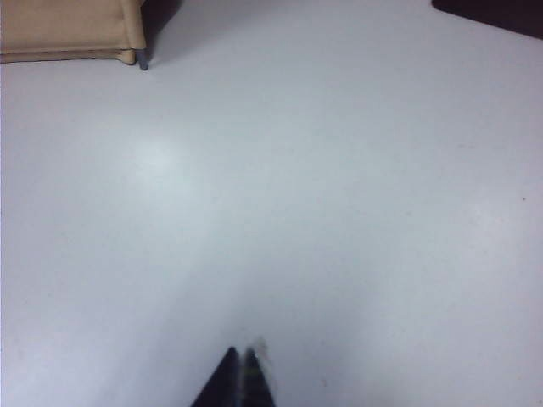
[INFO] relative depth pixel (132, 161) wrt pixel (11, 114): -4.3 cm
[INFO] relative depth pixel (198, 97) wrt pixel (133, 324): 7.4 cm
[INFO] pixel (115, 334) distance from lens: 15.6 cm
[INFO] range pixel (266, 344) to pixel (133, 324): 5.6 cm
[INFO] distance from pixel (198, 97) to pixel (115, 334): 14.0 cm
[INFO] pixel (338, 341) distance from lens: 14.1 cm
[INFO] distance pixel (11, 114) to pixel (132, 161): 11.0 cm
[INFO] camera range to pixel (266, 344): 14.5 cm
